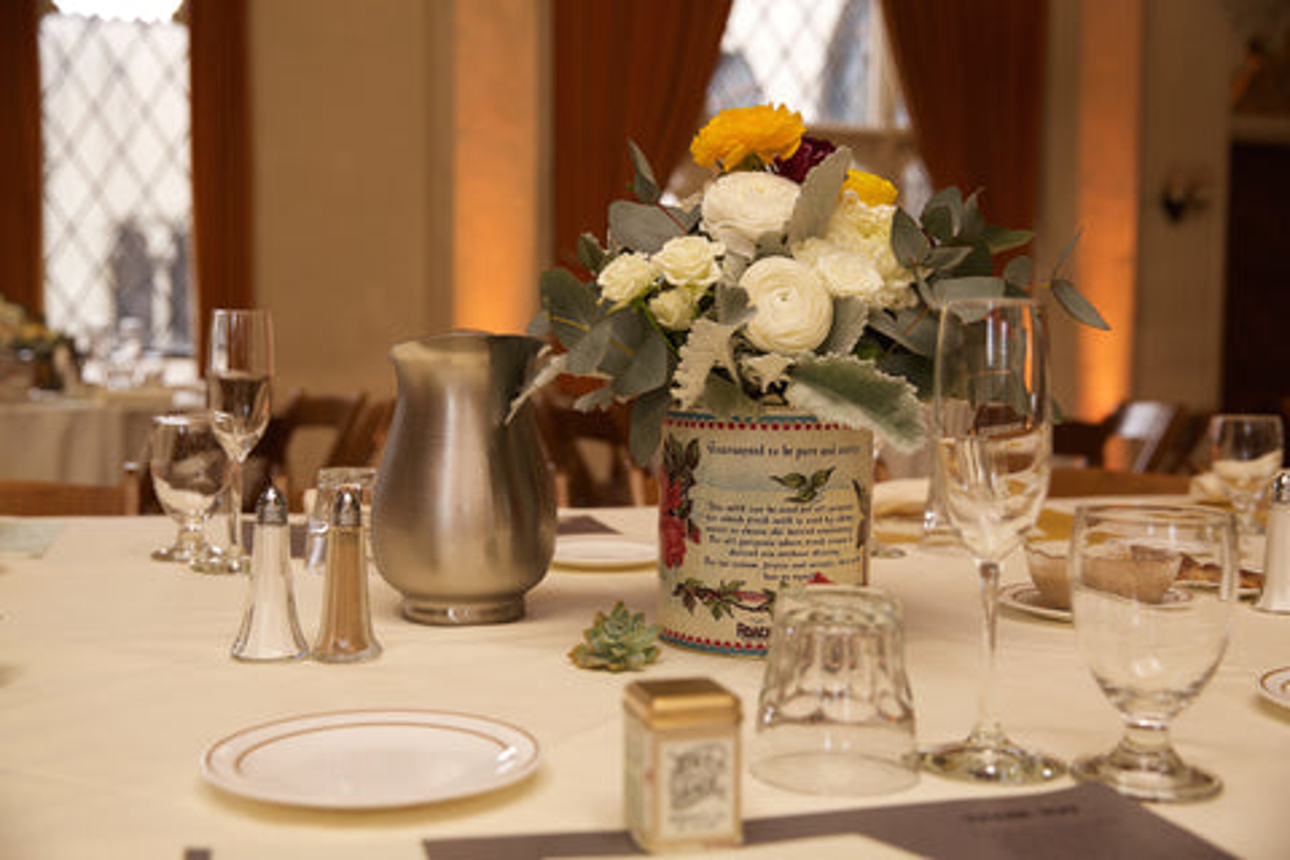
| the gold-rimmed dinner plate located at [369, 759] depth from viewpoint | 1.0 metres |
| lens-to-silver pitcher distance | 1.3 metres |
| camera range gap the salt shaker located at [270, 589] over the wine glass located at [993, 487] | 0.2 metres |
